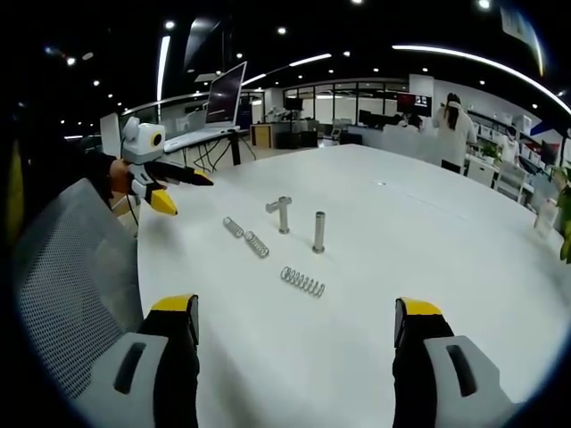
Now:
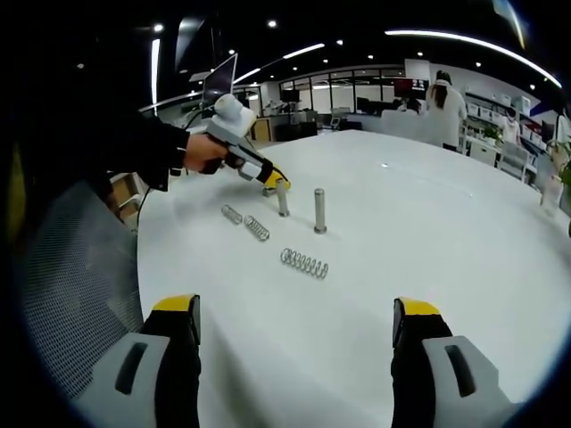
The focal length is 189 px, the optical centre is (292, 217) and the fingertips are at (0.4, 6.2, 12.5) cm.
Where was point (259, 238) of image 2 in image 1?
[258, 254]
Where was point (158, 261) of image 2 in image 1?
[159, 271]
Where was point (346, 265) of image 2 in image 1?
[343, 284]
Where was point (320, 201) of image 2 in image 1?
[321, 223]
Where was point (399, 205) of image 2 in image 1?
[395, 228]
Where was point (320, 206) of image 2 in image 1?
[320, 228]
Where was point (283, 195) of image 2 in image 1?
[284, 213]
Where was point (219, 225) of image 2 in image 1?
[220, 237]
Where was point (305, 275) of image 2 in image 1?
[303, 293]
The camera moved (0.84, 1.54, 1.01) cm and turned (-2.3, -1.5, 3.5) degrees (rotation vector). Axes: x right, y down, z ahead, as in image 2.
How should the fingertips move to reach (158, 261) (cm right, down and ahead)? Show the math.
In image 1: (159, 271)
Lens distortion: large, but it has little effect on this depth
Corrected for the turn = (159, 271) rotated by (2.3, 1.5, -3.5) degrees = (171, 270)
Disparity in x = 171 - 158 = 13 px
Pixels from centre = 171 - 292 = -121 px
Depth = (focal length · move right - pixels from centre · move ahead) / disparity = (189 · 0.84 - (-121) · 1.01) / 13 = (158.76 - (-122.21)) / 13 = 280.97 / 13 = 21.6 cm
Right of the camera ≈ -19.1 cm
Down from the camera ≈ 6.3 cm
From the fingertips = (right, down, depth) - fingertips = (-19.1, 6.3, 21.6) - (0.4, 6.2, 12.5) = (-19.5, 0.1, 9.1) cm
Between the fingers? no
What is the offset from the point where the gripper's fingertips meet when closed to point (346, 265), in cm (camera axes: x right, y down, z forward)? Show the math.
In image 1: (343, 284)
Lens distortion: too large to triangulate
Depth ≈ 19.2 cm
Right of the camera ≈ 5.8 cm
Down from the camera ≈ 5.1 cm
From the fingertips = (right, down, depth) - fingertips = (5.8, 5.1, 19.2) - (0.4, 6.2, 12.5) = (5.4, -1.1, 6.7) cm
Between the fingers? no
